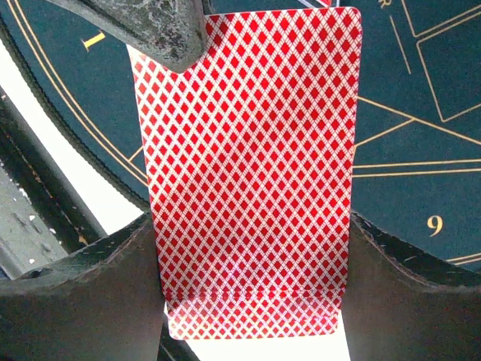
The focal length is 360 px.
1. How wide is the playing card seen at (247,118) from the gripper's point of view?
0.062 metres
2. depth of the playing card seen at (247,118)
0.101 metres
